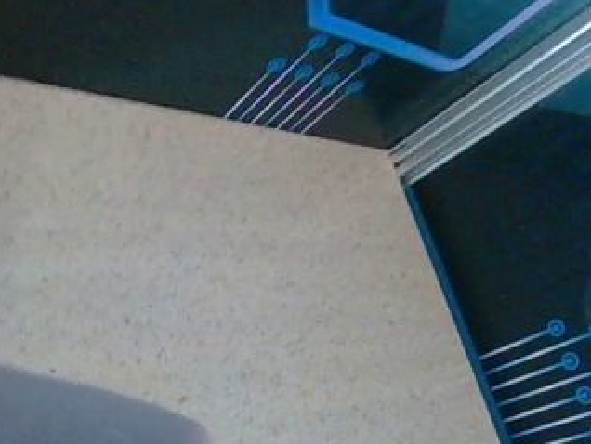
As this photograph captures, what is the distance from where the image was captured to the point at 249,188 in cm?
71.5

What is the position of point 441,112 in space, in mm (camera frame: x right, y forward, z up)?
(165, 873, 125)

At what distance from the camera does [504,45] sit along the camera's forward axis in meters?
0.79

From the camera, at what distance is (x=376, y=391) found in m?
0.70

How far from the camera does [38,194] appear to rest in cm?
54.4

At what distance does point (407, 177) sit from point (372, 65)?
0.696ft

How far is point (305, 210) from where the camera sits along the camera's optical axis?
75.8 cm

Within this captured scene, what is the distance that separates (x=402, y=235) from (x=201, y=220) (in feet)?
0.95

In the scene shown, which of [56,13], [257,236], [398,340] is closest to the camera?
[56,13]

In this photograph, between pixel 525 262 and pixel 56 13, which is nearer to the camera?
pixel 56 13

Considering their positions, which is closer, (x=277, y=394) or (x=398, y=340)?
(x=277, y=394)

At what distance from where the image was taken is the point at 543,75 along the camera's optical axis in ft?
2.65

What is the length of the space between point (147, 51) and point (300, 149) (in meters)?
0.24

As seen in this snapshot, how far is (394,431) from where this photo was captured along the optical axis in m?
0.69

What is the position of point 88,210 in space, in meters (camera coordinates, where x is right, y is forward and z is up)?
(-0.167, 0.569, 0.009)

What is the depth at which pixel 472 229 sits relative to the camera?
87.6cm

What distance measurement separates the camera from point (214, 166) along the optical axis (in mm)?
697

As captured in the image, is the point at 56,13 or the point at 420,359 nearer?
the point at 56,13

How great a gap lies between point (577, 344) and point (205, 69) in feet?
1.54

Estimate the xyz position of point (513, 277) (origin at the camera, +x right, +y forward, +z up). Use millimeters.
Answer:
(237, 833, -63)

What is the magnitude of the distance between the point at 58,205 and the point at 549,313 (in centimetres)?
52.7

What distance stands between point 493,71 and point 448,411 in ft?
1.20

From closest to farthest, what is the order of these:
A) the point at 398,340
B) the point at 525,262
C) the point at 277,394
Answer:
the point at 277,394 < the point at 398,340 < the point at 525,262
